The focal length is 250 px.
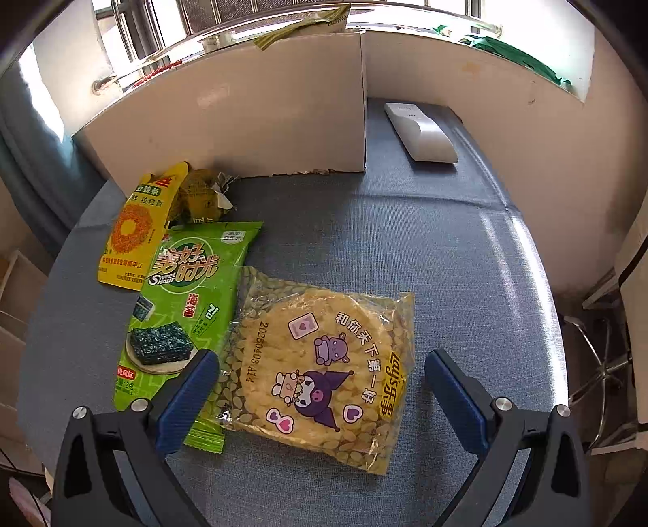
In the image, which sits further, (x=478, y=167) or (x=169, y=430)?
(x=478, y=167)

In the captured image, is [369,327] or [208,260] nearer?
[369,327]

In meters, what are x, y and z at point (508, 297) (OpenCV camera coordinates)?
(0.122, 0.011, 0.126)

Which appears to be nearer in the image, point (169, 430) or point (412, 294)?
point (169, 430)

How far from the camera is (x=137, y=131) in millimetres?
155

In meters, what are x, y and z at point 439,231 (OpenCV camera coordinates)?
(0.084, -0.034, 0.157)

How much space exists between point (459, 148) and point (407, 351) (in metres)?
0.23

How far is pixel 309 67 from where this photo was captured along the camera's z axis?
120 millimetres

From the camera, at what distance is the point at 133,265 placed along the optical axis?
6.39 inches

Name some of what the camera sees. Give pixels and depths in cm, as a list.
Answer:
- bench [405,227]: 16.2 cm
- rice-cracker pack [320,369]: 10.4 cm

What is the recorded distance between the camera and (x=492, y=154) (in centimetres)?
34.2

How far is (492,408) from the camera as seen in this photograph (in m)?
0.06

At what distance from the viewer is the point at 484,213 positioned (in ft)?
0.54

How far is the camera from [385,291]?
0.458 feet

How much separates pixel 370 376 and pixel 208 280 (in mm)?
104

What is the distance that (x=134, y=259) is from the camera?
16.4cm

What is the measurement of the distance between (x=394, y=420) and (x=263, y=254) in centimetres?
12.5

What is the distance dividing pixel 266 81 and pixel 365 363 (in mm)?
185
